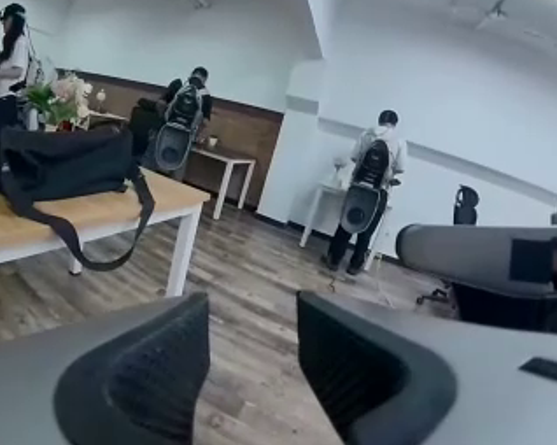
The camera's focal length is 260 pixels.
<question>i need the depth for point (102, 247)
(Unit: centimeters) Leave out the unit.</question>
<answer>164.6</answer>
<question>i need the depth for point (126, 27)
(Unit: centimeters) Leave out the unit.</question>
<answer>322.1</answer>
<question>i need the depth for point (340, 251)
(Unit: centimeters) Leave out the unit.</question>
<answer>262.7</answer>
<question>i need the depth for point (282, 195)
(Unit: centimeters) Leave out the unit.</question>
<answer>325.7</answer>
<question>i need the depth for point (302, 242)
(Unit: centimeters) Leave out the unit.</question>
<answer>295.5</answer>
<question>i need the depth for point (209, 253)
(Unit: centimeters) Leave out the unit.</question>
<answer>214.9</answer>
